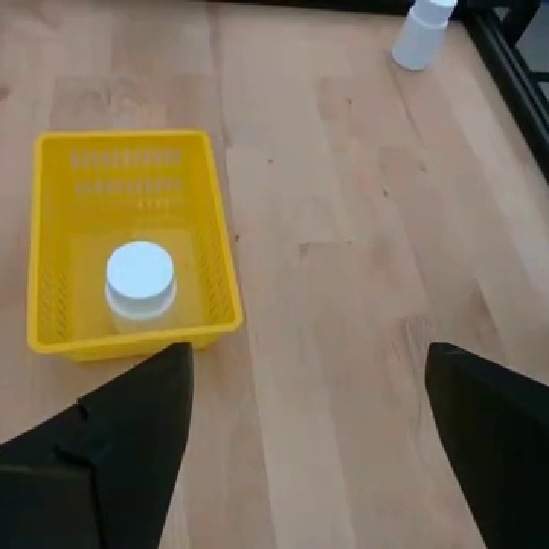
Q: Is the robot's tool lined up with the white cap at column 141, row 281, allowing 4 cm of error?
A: no
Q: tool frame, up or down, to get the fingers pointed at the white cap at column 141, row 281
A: down
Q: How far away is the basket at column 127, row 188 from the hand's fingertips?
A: approximately 27.8 cm
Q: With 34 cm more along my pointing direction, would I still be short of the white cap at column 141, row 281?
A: no
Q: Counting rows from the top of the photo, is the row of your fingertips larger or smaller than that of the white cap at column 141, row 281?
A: larger
